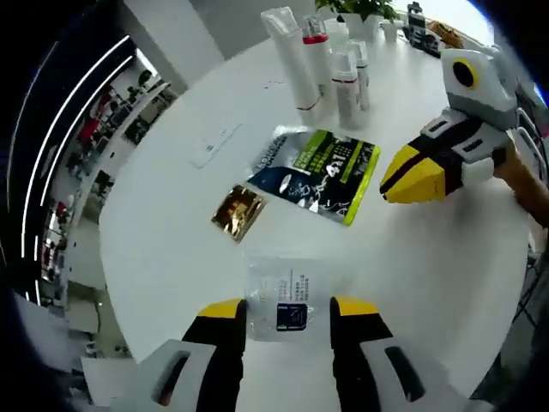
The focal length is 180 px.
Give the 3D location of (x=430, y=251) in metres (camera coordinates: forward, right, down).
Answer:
(0.132, 0.144, 0.034)

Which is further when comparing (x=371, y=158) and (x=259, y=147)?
(x=259, y=147)

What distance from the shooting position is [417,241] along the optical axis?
14.0 centimetres

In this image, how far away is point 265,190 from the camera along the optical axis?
0.682 ft

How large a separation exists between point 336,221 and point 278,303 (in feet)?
0.330

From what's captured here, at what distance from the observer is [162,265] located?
21.3cm

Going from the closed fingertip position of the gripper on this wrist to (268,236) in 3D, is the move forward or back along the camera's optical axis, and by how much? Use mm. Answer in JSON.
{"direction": "forward", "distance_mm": 61}

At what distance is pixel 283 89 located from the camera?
0.309 m

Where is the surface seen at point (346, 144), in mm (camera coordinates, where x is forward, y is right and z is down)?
(206, 80, -89)

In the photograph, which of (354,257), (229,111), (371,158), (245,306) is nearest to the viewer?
(245,306)

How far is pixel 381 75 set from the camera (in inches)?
10.79

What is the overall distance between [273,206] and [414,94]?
0.359m

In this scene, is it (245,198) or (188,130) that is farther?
(188,130)

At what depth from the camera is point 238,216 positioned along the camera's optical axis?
0.205m

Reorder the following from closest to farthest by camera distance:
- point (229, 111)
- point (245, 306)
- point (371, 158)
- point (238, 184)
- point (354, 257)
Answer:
point (245, 306) < point (354, 257) < point (371, 158) < point (238, 184) < point (229, 111)

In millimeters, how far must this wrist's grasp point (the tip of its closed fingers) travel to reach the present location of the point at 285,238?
62

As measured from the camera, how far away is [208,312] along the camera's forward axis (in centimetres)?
8.3

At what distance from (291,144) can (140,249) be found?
0.303 meters

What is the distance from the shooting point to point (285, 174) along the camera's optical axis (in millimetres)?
210

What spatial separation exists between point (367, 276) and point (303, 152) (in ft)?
0.524

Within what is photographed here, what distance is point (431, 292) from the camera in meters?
0.117

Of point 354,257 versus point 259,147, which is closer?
point 354,257

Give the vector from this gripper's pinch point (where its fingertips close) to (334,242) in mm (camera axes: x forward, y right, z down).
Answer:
(40, 50, -26)

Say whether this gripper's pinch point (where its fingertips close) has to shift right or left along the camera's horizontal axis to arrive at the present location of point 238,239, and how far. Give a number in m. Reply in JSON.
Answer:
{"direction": "left", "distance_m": 0.047}

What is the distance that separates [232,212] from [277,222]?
0.192 ft

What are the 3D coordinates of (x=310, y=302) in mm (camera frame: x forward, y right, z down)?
(104, 17, 54)

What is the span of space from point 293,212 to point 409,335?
0.172m
